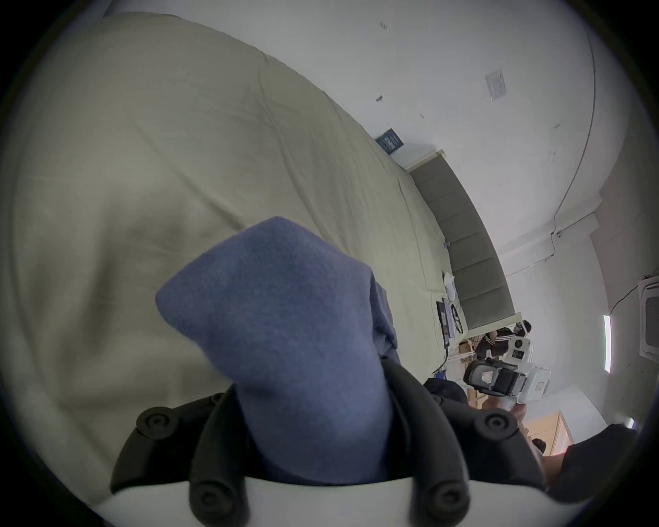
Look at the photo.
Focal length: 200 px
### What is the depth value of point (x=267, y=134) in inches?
Looks like 9.3 inches.

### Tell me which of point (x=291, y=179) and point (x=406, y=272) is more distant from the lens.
Point (x=406, y=272) is further away.

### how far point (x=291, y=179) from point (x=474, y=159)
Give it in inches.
About 68.7 inches, straight-line.

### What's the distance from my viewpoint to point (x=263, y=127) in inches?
About 9.2 inches.

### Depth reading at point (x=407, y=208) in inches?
Depth: 28.0 inches.

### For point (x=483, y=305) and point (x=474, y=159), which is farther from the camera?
Point (x=474, y=159), by depth.

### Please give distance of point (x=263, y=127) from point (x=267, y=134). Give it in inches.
Close to 0.6 inches.

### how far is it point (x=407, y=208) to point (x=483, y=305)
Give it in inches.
Straight line: 26.1 inches.

